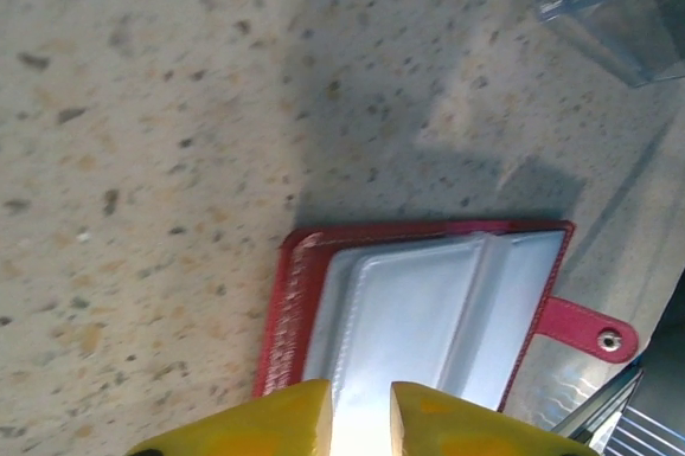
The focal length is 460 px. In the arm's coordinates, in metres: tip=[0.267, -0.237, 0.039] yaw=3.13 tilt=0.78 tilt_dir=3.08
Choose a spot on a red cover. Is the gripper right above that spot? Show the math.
Red cover: pixel (308, 249)
Spot straight below the gripper: (298, 355)
Gap right in the picture ≈ 0.006 m
Gap up in the picture ≈ 0.025 m
Picture right, in the arm's axes = (cos(yaw), sin(yaw)) = (cos(3.13), sin(3.13)) = (-1.000, 0.012)
Picture up, in the arm's axes = (-sin(yaw), cos(yaw)) = (-0.012, -1.000)
Move = gap right * picture right + gap up * picture up = 0.006 * (-1.000, 0.012) + 0.025 * (-0.012, -1.000) = (-0.006, -0.025) m
Target = tip + move = (0.267, -0.237) + (-0.006, -0.025) = (0.261, -0.262) m
Length of the move = sqrt((-0.006)^2 + (-0.025)^2) = 0.026 m
Lined up (within 0.02 m)? 0.026 >= 0.02, so no
